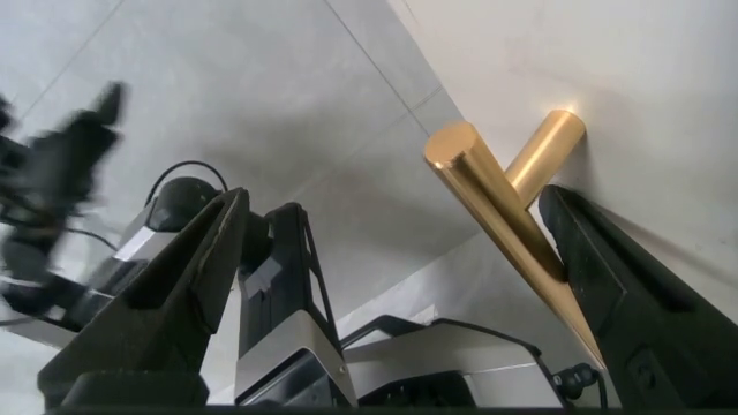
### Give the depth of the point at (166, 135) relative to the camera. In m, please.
0.659

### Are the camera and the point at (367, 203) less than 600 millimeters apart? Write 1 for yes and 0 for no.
0

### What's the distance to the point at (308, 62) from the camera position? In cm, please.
59.2

